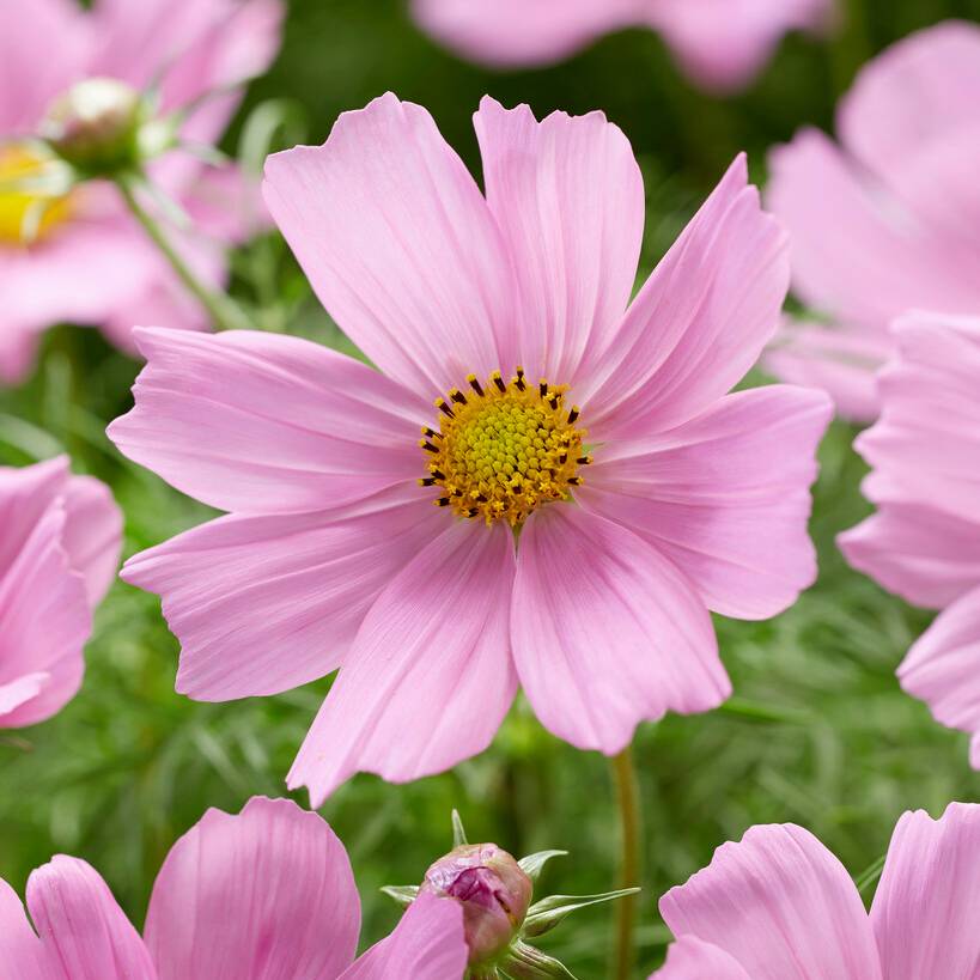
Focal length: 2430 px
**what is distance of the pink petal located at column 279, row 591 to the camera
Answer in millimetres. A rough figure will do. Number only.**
227

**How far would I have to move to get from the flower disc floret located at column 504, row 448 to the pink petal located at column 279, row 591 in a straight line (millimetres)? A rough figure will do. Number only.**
31

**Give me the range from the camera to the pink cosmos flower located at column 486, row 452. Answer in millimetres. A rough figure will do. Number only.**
244

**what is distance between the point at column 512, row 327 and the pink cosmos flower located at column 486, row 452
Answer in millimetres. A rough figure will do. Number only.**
14

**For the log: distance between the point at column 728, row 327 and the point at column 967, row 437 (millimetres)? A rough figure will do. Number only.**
31

